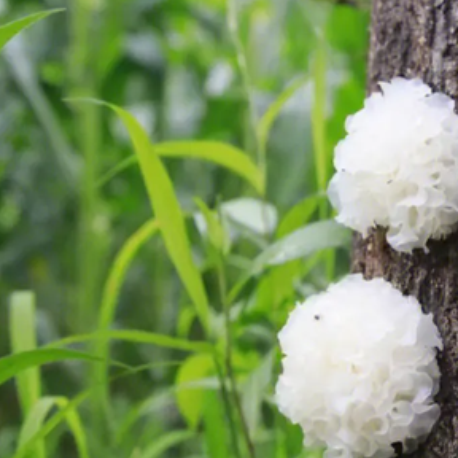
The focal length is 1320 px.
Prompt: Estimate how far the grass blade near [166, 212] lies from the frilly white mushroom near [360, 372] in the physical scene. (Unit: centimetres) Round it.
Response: 15 cm

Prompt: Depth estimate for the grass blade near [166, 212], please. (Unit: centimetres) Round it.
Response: 64 cm

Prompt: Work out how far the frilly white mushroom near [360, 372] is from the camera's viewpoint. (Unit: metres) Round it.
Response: 0.54 m

